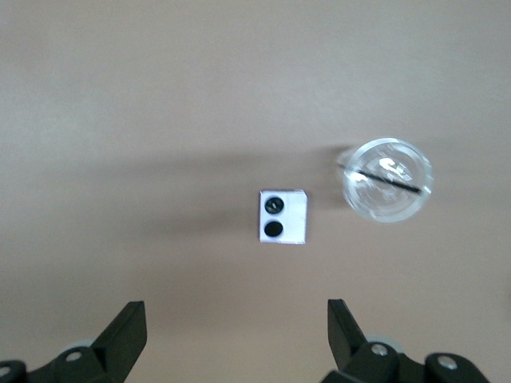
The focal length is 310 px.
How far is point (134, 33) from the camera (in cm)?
46.5
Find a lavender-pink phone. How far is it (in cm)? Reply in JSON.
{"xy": [283, 215], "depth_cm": 50.1}
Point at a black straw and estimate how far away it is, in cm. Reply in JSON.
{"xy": [387, 179], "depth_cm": 34.9}
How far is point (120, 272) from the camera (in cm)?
55.3
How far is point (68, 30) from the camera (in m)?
0.47
